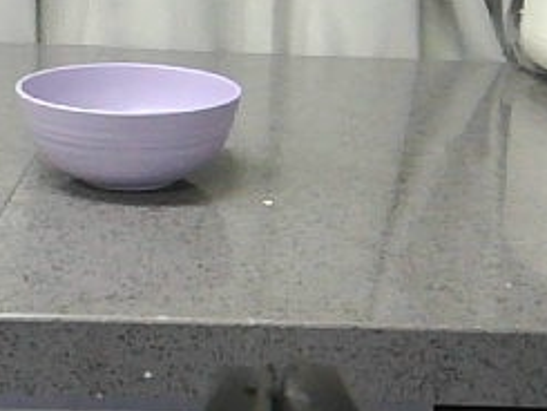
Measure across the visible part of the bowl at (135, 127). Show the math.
True span ≈ 11.6 cm
Endpoints: (27, 127), (231, 127)
Span in pixels = 231 - 27 = 204 px
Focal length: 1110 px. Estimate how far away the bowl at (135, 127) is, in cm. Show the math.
Distance = focal length × true span / span in pixels = 1110 × 11.6 / 204 = 63.1 cm
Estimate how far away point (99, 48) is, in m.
1.088
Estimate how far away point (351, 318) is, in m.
0.504
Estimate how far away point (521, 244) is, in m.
0.609
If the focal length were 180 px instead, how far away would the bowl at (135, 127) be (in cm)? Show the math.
Distance = focal length × true span / span in pixels = 180 × 11.6 / 204 = 10.2 cm
